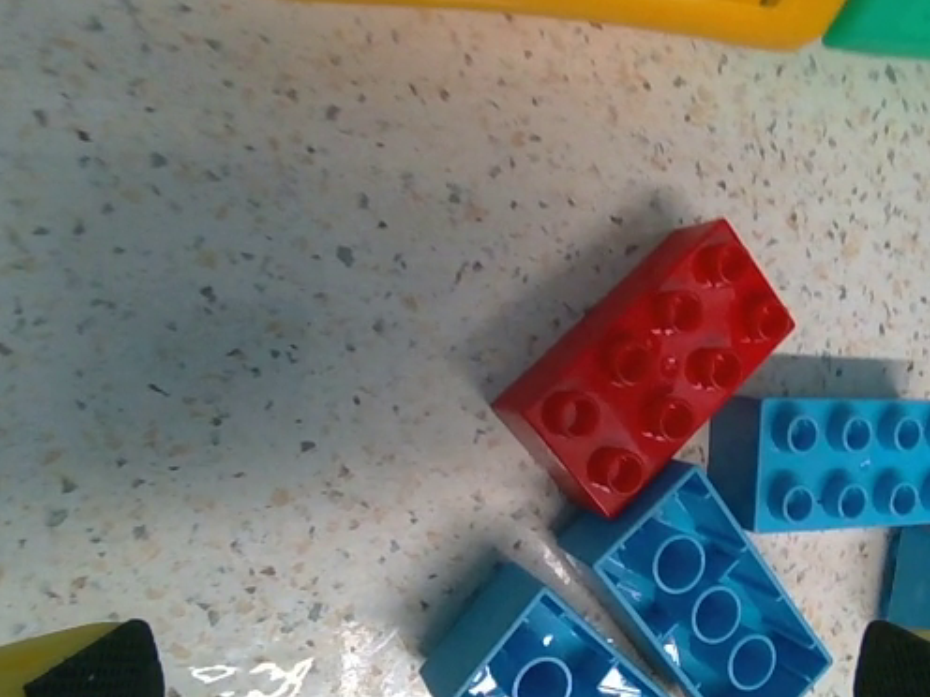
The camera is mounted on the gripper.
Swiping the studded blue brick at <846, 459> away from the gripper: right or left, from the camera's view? right
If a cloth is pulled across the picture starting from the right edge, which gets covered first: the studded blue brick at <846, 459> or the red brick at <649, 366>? the studded blue brick
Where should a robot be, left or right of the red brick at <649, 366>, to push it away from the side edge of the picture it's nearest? right
